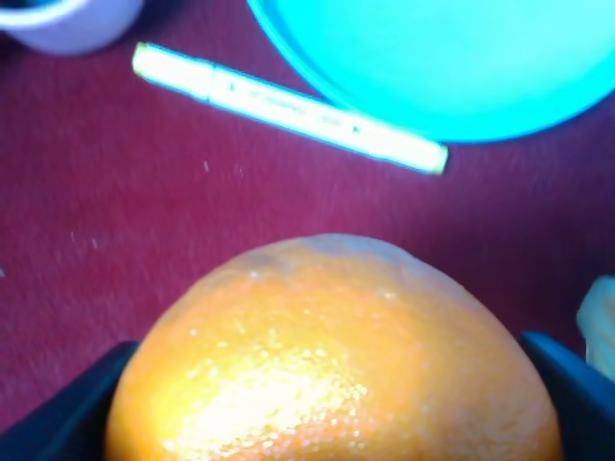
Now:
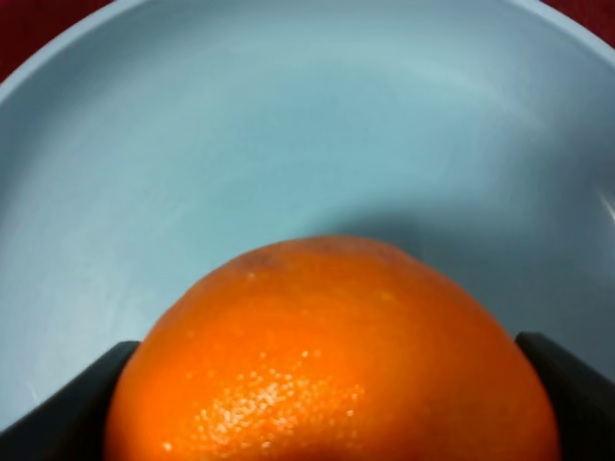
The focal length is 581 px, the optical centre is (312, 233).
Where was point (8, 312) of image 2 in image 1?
out of view
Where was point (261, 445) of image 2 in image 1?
moved
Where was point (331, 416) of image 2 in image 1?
moved
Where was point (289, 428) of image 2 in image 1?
moved
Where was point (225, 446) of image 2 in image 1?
moved
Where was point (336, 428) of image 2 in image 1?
moved
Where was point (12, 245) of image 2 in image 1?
out of view
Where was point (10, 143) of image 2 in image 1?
out of view
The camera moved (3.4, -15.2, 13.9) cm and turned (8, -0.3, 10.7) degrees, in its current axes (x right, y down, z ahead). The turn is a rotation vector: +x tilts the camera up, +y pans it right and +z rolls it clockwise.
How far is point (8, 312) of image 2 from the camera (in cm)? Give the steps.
Same point in image 1: out of view, so can't triangulate
Depth by eye ≈ 15.4 cm
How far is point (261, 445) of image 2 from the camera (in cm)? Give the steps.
Same point in image 1: it moved, so can't triangulate
Depth by eye ≈ 7.3 cm
